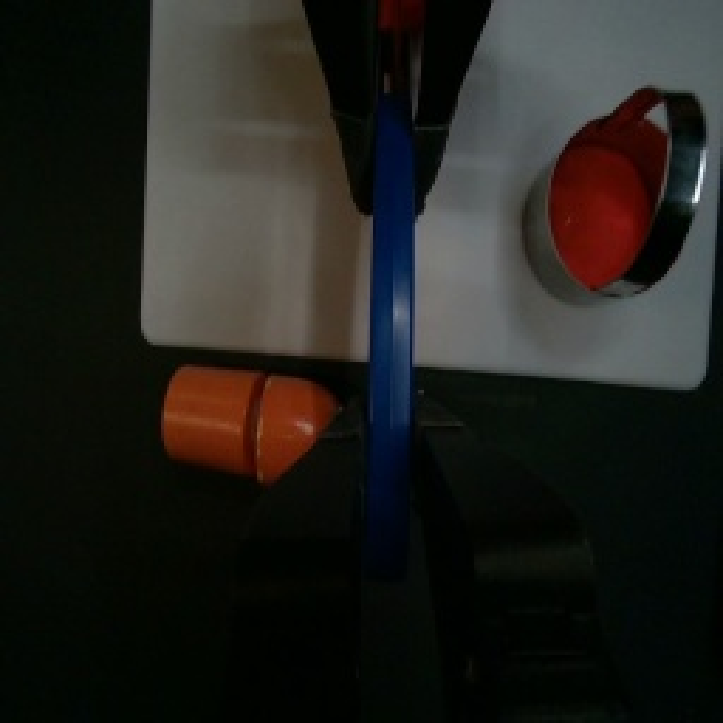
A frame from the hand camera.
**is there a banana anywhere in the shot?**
No, there's no banana in view.

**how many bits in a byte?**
Eight bits.

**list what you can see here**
A white board, an orange carrot-like piece in two parts, a metal ring-shaped item with red inside, and a thin blue object between black gripper fingers.

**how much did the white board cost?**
Can't tell from a photo.

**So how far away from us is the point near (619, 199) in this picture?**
197 millimetres

